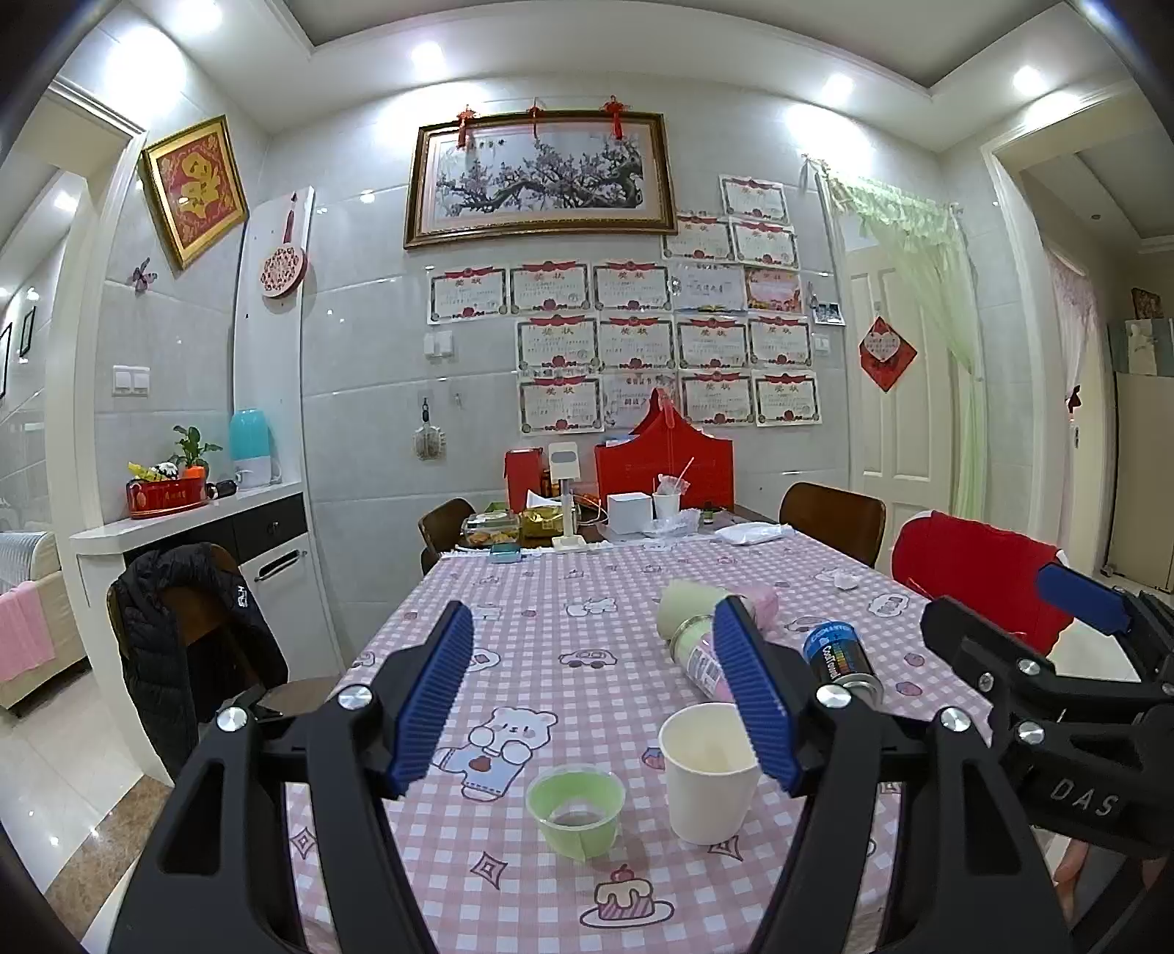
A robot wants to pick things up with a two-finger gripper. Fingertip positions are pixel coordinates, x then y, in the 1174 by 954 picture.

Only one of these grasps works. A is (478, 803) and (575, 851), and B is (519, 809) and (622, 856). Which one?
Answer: B

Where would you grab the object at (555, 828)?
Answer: [[524, 809], [623, 848]]

